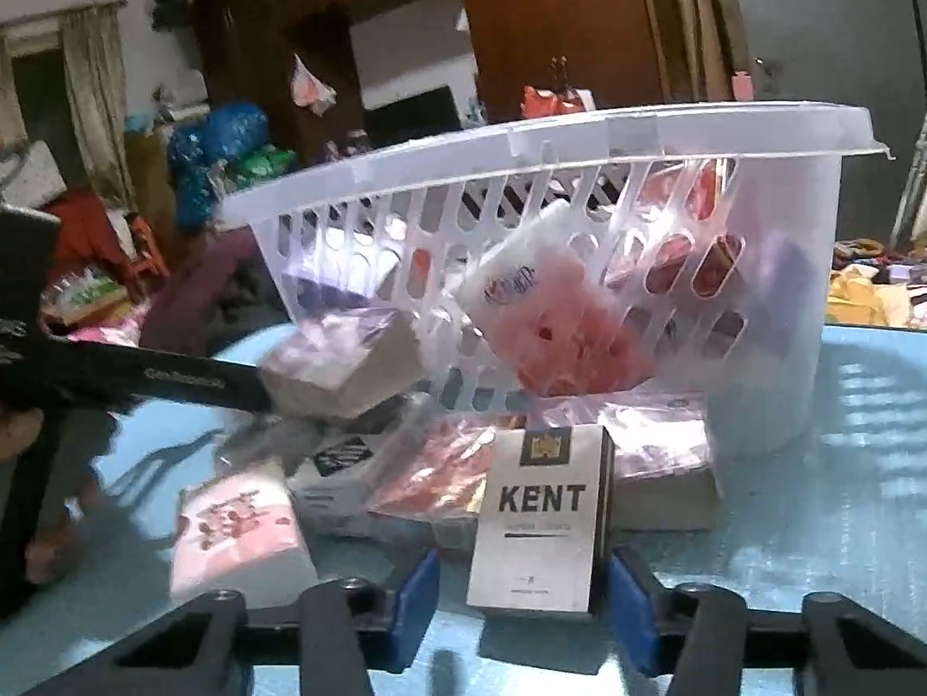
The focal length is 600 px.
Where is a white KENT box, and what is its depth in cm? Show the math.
Position in the image: (542, 524)
Edge pixels: (480, 510), (605, 525)
Size in pixels = sqrt((605 - 480)^2 + (525 - 510)^2) = 126 px
Real size ≈ 3.3 cm
Depth = focal length * real size / size in pixels = 600 * 3.3 / 126 = 15.7 cm
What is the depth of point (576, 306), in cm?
21.3
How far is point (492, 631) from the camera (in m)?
0.168
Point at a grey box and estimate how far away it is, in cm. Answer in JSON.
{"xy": [339, 476], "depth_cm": 20.2}
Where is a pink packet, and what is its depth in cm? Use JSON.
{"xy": [236, 532], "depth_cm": 17.5}
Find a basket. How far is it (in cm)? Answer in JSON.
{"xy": [570, 149], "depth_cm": 16.8}
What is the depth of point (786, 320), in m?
0.193
